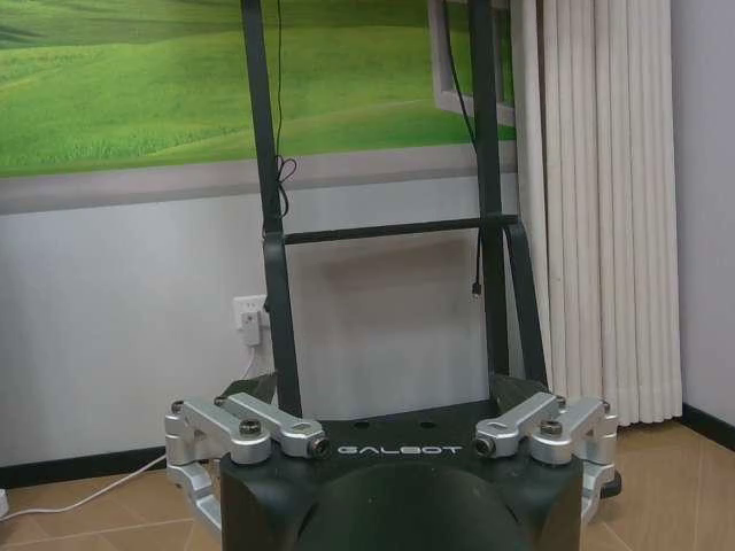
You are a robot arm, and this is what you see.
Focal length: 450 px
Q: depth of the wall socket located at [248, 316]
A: 1118 millimeters.
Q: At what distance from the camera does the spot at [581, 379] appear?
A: 1102 millimeters.
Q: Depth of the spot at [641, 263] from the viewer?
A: 1088 millimeters.
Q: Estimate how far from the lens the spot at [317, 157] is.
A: 1119 millimeters.
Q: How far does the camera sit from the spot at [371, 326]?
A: 1185 millimeters.
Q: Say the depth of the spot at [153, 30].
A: 1040 millimeters.
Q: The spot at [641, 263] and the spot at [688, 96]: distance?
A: 401 millimeters.
